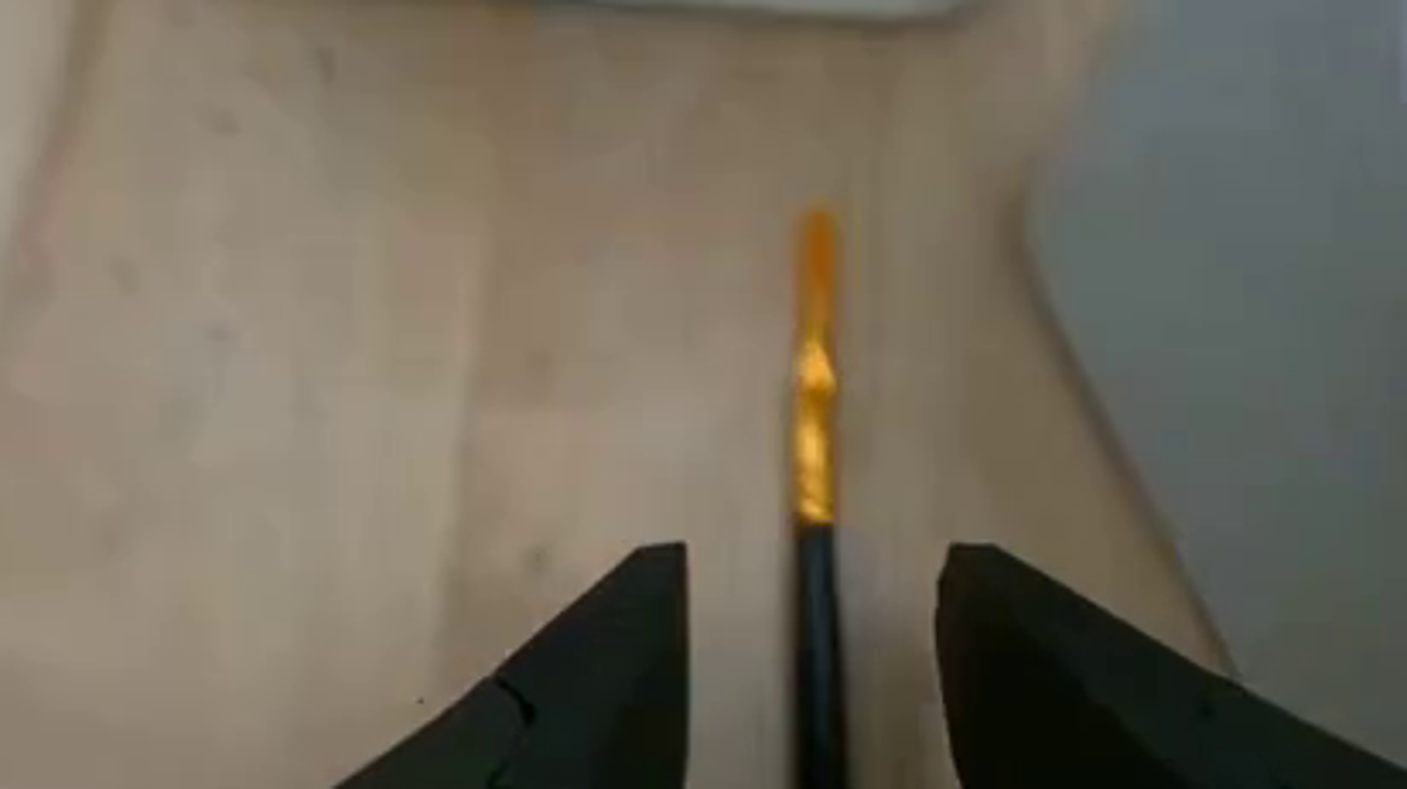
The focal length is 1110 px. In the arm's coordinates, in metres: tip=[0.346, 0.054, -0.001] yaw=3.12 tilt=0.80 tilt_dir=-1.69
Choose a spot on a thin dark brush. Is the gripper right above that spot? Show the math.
Thin dark brush: pixel (807, 473)
Going straight down, the gripper lands at: (803, 593)
Gap right in the image ≈ 0.001 m
Gap up in the image ≈ 0.013 m
Image right, in the arm's axes = (cos(yaw), sin(yaw)) = (cos(3.12), sin(3.12)) = (-1.000, 0.022)
Image up, in the arm's axes = (-sin(yaw), cos(yaw)) = (-0.022, -1.000)
Move = gap right × image right + gap up × image up = 0.001 × (-1.000, 0.022) + 0.013 × (-0.022, -1.000) = (-0.001, -0.013) m
Target = tip + move = (0.346, 0.054) + (-0.001, -0.013) = (0.345, 0.041) m
Length of the move = √((-0.001)² + (-0.013)²) = 0.013 m
Lined up (within 0.02 m)? 0.013 < 0.02, so yes
